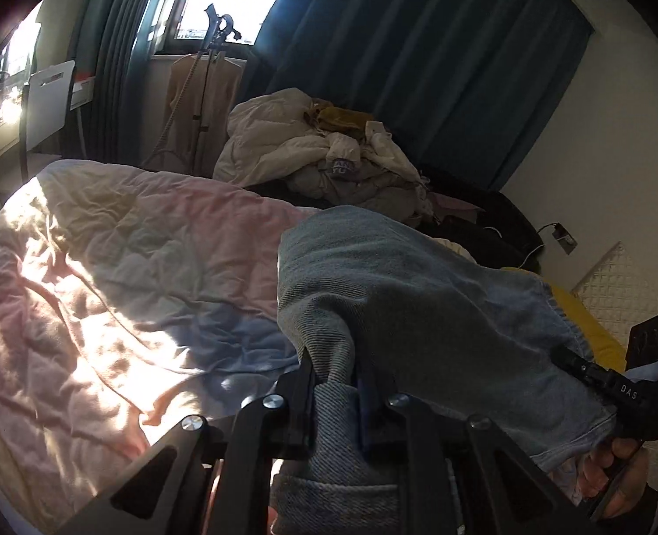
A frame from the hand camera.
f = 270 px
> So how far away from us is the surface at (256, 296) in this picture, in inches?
16.1
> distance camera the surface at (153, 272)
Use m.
0.360
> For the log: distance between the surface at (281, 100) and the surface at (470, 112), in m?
1.061
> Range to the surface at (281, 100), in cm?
99.6
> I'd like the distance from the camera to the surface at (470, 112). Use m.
1.200
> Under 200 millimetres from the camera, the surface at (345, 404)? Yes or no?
yes
